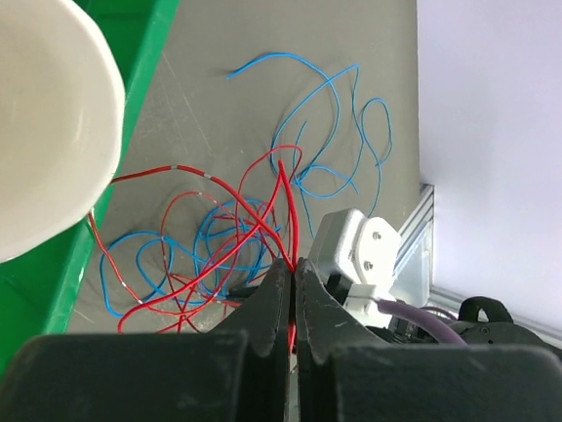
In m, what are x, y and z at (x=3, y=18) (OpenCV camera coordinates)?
(-0.068, -0.047, 0.096)

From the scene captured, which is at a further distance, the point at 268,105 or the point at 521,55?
the point at 521,55

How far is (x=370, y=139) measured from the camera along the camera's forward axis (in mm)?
491

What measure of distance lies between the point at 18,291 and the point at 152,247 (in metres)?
0.098

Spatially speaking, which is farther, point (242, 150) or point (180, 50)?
point (242, 150)

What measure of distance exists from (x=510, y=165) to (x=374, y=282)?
1.658 feet

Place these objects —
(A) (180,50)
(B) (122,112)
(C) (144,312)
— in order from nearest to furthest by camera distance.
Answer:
(B) (122,112) < (A) (180,50) < (C) (144,312)

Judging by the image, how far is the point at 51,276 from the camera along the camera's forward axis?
17.9cm

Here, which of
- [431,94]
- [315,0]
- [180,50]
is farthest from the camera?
[431,94]

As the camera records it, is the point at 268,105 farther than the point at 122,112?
Yes

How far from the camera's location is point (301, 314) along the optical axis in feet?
0.296

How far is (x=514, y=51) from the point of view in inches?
19.39

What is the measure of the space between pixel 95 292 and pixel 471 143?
0.578 meters

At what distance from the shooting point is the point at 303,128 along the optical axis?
38.3 cm

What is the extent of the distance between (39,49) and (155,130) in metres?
0.160

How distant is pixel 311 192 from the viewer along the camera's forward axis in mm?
420

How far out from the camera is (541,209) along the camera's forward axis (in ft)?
1.974

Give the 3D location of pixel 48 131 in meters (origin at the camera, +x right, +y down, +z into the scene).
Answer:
(-0.066, -0.022, 0.108)

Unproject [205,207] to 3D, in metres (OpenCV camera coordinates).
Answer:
(-0.061, -0.003, 0.311)

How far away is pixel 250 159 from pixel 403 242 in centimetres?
43.0

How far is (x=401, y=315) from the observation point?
19.5cm

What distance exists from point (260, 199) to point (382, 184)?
0.847 feet

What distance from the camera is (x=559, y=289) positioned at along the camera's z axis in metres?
0.676
